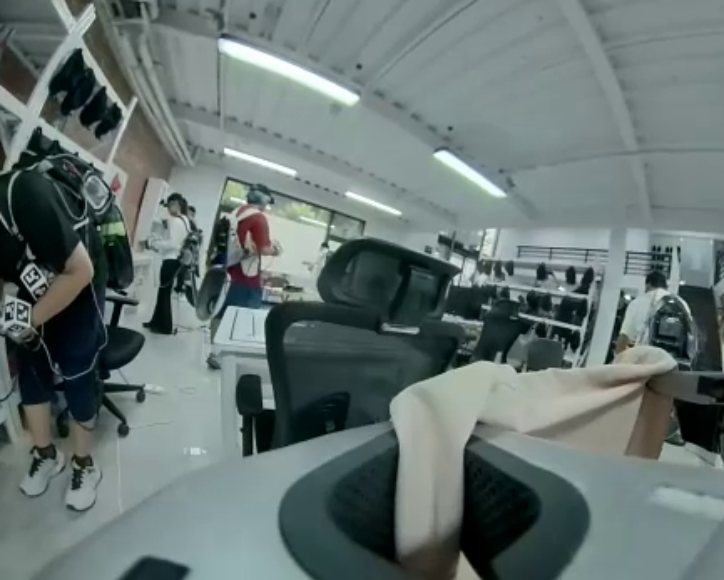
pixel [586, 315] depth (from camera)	8 feet.
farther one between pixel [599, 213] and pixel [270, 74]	Pixel [599, 213].
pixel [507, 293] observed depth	11 feet.
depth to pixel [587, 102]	4 feet.
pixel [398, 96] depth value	7 feet.
